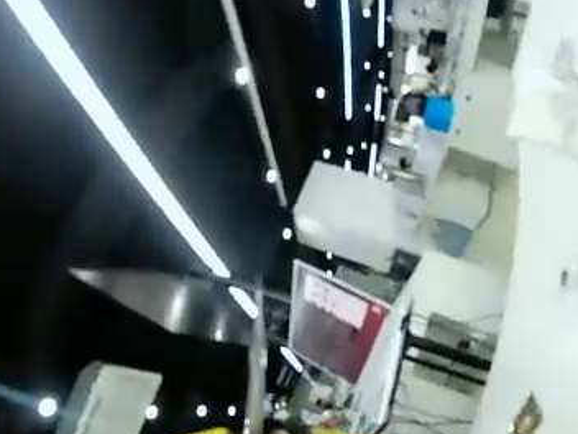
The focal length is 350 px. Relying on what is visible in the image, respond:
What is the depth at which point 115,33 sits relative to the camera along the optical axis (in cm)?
198.8

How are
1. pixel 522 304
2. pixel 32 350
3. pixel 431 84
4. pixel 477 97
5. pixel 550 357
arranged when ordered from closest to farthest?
pixel 550 357
pixel 522 304
pixel 32 350
pixel 477 97
pixel 431 84

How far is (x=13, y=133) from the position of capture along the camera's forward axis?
1526mm

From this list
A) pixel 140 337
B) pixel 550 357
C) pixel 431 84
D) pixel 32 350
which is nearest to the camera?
pixel 550 357

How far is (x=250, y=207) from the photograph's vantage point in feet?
14.130

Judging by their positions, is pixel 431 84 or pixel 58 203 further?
pixel 431 84

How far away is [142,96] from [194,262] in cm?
182.3

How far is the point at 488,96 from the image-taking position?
2.236m

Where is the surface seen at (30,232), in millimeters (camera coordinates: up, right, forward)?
(-21, -1656, 1766)

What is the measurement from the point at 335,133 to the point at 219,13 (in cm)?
358.2

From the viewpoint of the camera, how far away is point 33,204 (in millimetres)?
1757

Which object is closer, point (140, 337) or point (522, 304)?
point (522, 304)

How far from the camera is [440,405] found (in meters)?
1.541

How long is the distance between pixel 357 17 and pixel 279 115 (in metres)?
2.737

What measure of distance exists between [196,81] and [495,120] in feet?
8.352

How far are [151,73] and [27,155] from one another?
1177mm

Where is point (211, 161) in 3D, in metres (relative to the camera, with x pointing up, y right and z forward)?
(0.569, -0.772, 3.383)

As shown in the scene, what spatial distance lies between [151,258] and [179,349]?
130.6 centimetres

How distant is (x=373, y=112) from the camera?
5871 millimetres

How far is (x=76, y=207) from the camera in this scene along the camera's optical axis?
2.085 metres

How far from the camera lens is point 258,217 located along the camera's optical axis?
14.869 feet

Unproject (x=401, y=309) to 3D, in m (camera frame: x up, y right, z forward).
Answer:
(-0.170, 0.217, 0.615)
